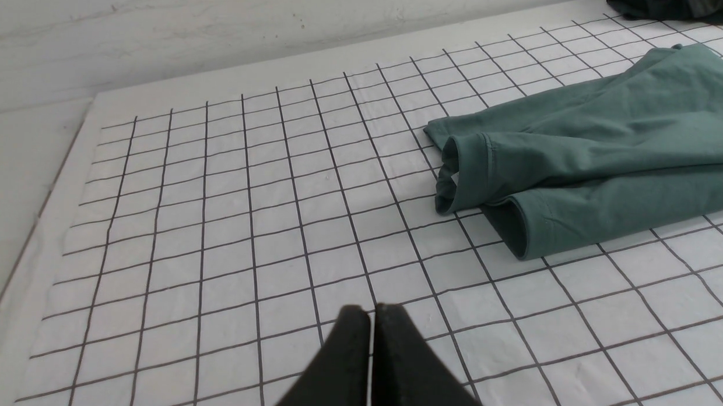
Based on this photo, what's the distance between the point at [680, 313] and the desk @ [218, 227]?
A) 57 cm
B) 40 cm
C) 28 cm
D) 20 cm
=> B) 40 cm
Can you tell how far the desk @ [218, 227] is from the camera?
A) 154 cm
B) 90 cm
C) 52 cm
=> C) 52 cm
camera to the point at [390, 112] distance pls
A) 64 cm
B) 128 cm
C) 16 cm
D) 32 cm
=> A) 64 cm
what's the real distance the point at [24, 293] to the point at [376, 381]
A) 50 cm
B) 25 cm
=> A) 50 cm
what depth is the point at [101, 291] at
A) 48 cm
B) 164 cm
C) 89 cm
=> A) 48 cm
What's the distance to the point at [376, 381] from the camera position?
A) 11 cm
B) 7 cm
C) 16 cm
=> A) 11 cm
